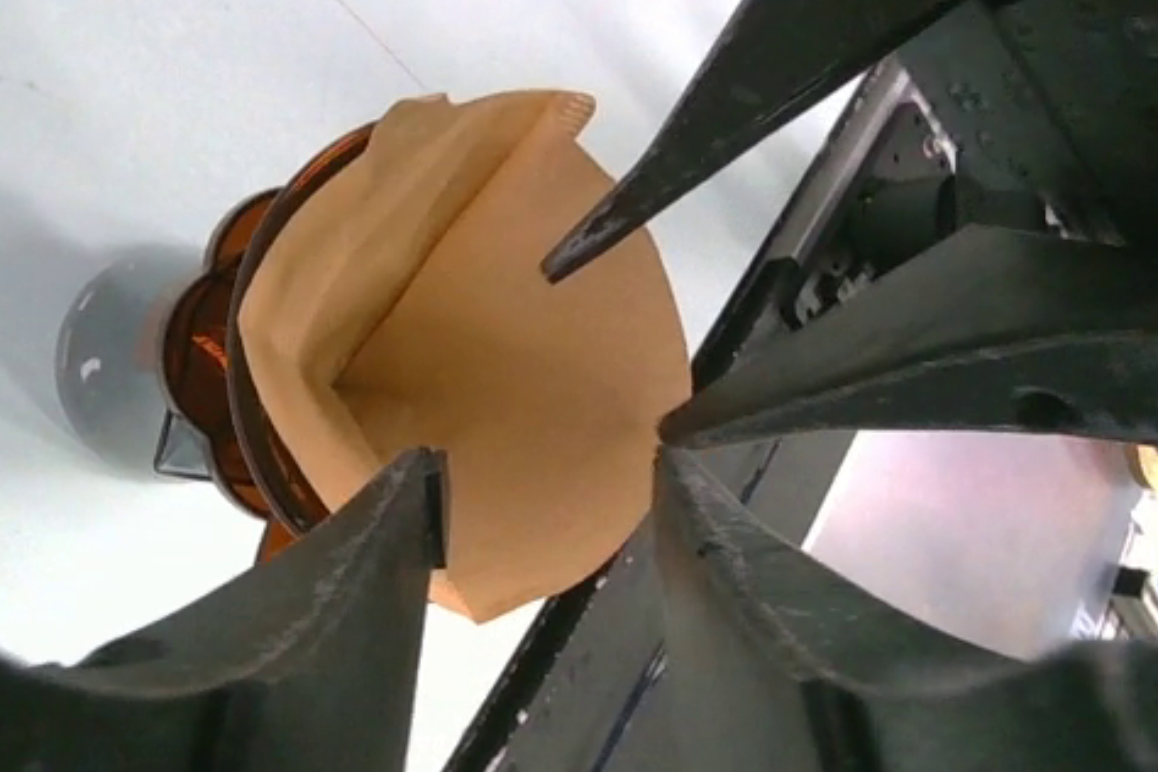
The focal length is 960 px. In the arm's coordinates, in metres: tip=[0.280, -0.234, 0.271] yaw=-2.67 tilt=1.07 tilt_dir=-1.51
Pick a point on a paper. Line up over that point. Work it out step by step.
Paper: at (406, 323)
Where the gripper would land: (153, 432)
Gap right in the picture ≈ 0.026 m
Gap up in the picture ≈ 0.031 m
Picture right, in the arm's axes = (cos(yaw), sin(yaw)) = (cos(-2.67), sin(-2.67)) = (-0.891, -0.454)
Picture up, in the arm's axes = (-sin(yaw), cos(yaw)) = (0.454, -0.891)
Move = gap right * picture right + gap up * picture up = 0.026 * (-0.891, -0.454) + 0.031 * (0.454, -0.891) = (-0.009, -0.039) m
Goal = tip + move = (0.280, -0.234) + (-0.009, -0.039) = (0.271, -0.273) m
Length of the move = sqrt((-0.009)^2 + (-0.039)^2) = 0.040 m
Lined up already (within 0.02 m)? 0.040 >= 0.02, so no
